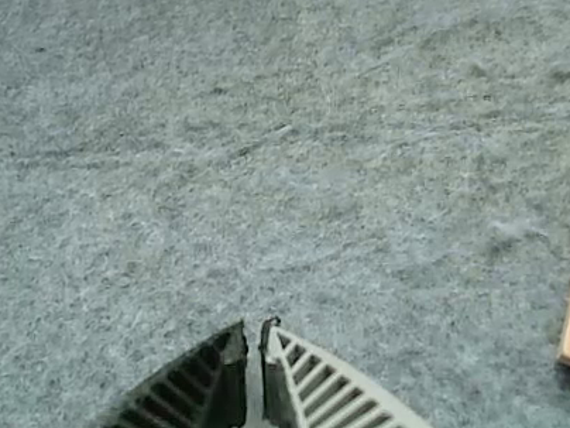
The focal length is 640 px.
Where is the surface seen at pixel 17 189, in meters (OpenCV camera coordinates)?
(-0.093, -0.008, 0.222)

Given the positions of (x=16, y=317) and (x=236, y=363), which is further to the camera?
(x=16, y=317)

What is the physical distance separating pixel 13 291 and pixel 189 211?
0.06 m

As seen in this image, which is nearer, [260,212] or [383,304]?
[383,304]

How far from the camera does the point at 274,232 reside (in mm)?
192

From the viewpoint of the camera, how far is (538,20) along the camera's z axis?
20.1cm

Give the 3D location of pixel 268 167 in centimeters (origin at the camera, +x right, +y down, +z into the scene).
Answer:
(-0.5, -1.5, 20.2)

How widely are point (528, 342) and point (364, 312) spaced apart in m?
0.04

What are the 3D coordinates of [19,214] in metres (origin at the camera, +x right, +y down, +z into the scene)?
(-0.091, 0.000, 0.218)

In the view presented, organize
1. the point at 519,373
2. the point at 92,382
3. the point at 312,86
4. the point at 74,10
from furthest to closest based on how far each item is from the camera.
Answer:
the point at 74,10
the point at 312,86
the point at 92,382
the point at 519,373

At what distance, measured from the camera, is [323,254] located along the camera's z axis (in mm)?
185

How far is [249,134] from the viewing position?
20.9cm

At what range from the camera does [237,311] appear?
18.4 cm

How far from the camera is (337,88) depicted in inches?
8.19

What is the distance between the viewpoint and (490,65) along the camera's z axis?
198mm

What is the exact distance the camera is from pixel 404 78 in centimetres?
20.4

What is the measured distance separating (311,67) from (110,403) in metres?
0.12

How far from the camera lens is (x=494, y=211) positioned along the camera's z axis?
0.585ft

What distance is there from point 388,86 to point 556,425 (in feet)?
0.36

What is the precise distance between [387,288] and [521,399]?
0.144ft

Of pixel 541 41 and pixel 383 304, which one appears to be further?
pixel 541 41

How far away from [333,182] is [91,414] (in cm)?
9.8

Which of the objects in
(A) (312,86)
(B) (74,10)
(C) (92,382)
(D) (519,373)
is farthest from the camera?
(B) (74,10)
